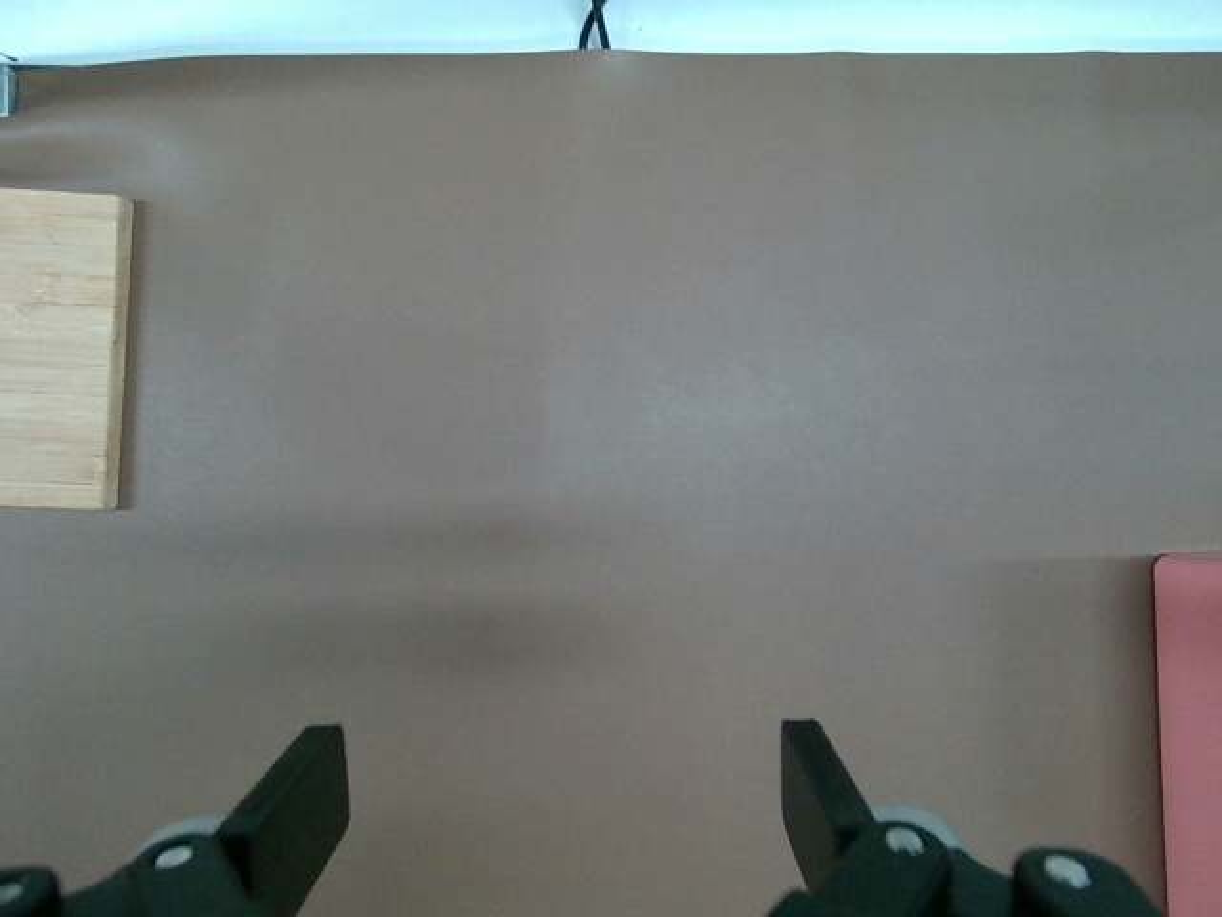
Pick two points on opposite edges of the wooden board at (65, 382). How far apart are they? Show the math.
True span ≈ 23.6 cm
Edges: (65, 193), (65, 507)
Span in the image = 507 - 193 = 314 px
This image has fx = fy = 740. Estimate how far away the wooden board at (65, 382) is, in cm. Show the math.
Distance = focal length * true span / span in the image = 740 * 23.6 / 314 = 55.6 cm
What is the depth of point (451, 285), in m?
0.567
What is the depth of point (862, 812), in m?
0.115
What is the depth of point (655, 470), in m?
0.564
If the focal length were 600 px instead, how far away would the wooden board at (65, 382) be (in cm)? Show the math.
Distance = focal length * true span / span in the image = 600 * 23.6 / 314 = 45.1 cm
